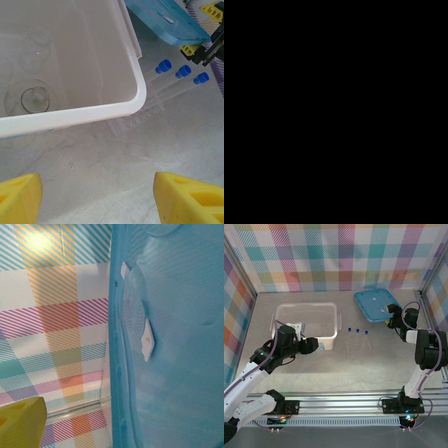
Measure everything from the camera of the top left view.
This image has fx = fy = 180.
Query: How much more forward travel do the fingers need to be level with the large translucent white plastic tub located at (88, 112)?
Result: 76 mm along the approach axis.
